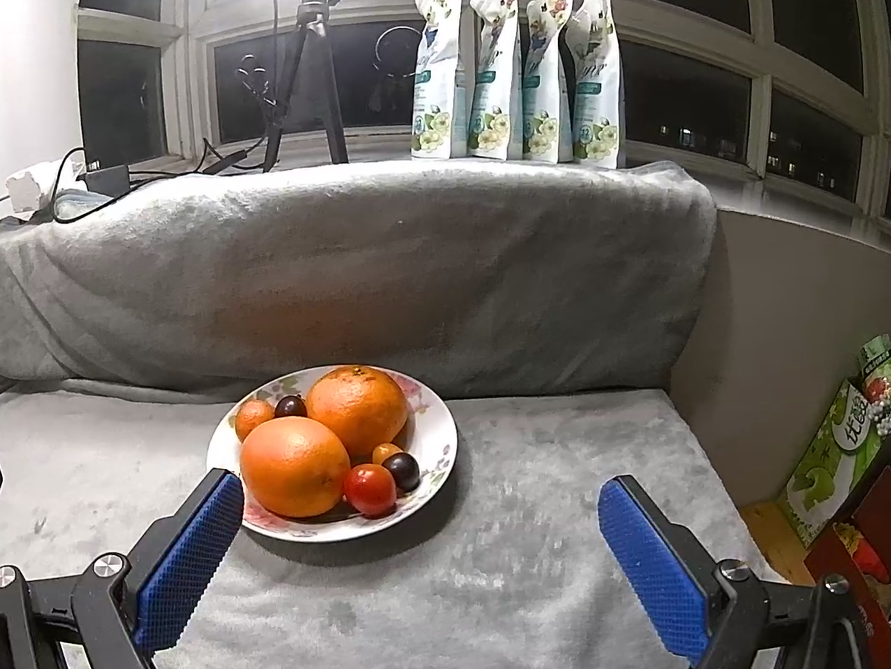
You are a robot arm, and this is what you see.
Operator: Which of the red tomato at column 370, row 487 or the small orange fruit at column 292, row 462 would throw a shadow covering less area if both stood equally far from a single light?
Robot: The red tomato
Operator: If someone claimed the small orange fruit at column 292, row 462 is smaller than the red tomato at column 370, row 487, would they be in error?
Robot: Yes
